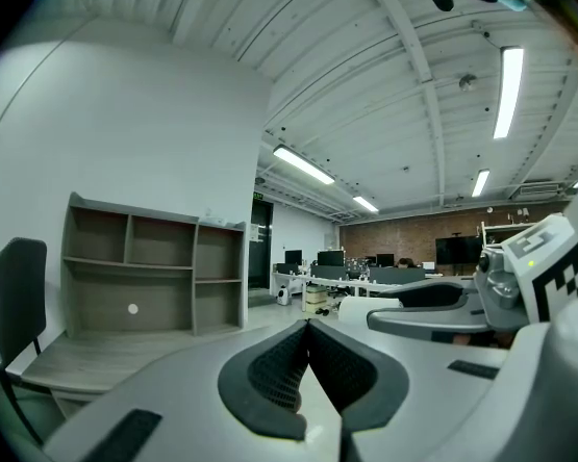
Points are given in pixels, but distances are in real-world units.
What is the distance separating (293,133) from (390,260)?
423.1cm

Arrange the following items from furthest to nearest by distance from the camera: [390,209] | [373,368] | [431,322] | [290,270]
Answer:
[390,209] → [290,270] → [431,322] → [373,368]

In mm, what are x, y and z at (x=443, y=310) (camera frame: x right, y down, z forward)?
(122, 62, 82)

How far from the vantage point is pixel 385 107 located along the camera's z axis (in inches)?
56.07

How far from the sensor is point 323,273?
111.60 inches

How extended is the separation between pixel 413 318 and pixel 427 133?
2795 millimetres

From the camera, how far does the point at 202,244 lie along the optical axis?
830 mm

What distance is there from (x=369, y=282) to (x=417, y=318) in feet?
8.122

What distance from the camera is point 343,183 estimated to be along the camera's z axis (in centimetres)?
338.5

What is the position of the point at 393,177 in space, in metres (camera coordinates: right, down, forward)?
(2.184, -1.183, 2.868)

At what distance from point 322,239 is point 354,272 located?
2.782 metres

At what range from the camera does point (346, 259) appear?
2647 mm

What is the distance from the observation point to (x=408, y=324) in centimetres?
8.8

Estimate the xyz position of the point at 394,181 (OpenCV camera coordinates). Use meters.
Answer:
(2.324, -1.151, 3.023)

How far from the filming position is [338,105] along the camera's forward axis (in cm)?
154.8

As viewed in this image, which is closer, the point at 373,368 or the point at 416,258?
the point at 373,368

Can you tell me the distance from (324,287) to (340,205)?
2.518 m

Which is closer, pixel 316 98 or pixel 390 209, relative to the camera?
pixel 316 98

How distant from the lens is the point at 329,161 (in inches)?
106.61

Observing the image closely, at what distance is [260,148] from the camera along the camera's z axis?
7.824ft

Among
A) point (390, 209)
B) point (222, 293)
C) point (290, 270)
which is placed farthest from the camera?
point (390, 209)

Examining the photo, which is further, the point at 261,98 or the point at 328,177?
the point at 328,177

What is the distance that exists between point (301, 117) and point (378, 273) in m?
2.426
